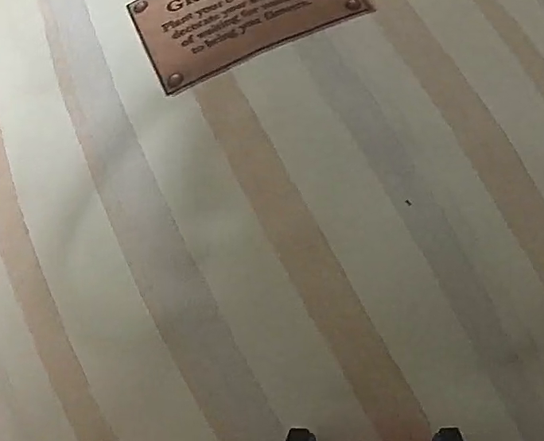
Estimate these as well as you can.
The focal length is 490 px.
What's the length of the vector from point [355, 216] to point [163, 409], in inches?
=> roughly 2.9in
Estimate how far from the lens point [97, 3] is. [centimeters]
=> roughly 16.2cm
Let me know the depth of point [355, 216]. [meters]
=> roughly 0.131m
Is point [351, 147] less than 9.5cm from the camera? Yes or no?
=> no
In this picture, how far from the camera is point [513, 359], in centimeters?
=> roughly 11.7cm
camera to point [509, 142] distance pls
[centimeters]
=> roughly 13.4cm
